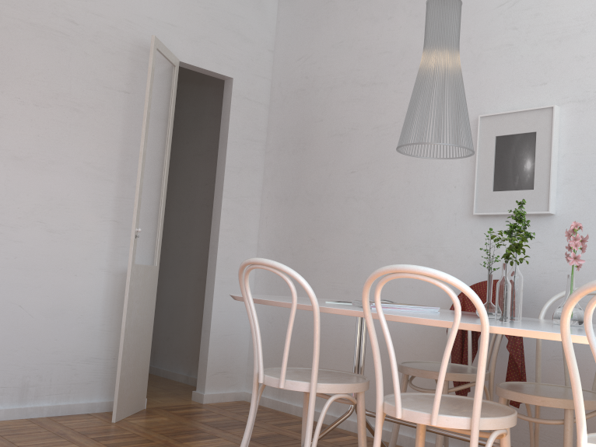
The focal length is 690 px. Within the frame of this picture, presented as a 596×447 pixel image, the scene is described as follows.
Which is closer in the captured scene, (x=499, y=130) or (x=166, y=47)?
(x=499, y=130)

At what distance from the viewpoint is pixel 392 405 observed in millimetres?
1991

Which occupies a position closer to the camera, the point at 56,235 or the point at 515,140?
the point at 515,140

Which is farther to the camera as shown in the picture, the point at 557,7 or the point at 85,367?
the point at 85,367

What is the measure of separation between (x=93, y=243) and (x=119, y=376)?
789 mm

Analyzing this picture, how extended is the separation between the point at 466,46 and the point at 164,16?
6.33 feet

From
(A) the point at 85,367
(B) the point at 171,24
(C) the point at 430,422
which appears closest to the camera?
(C) the point at 430,422

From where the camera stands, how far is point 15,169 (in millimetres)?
3804

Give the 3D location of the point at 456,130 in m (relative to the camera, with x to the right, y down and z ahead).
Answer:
(0.57, -0.34, 2.45)

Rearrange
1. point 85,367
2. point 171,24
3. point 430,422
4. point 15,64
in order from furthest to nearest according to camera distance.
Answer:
point 171,24 → point 85,367 → point 15,64 → point 430,422

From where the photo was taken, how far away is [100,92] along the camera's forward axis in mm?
4129

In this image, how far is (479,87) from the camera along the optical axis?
3.63m

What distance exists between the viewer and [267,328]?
4.71 m

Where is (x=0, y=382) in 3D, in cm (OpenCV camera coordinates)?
(-157, 84, 375)

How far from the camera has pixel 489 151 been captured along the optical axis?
3.49m

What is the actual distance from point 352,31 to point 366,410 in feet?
8.55

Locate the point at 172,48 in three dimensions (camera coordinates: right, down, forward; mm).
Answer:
(-803, -1122, 4451)

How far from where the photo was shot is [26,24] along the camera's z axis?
12.6 feet

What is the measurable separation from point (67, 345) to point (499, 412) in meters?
2.74

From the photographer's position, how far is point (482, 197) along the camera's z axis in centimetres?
349

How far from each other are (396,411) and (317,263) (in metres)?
2.49

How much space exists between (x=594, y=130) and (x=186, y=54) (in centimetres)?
261

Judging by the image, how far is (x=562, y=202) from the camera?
10.5ft
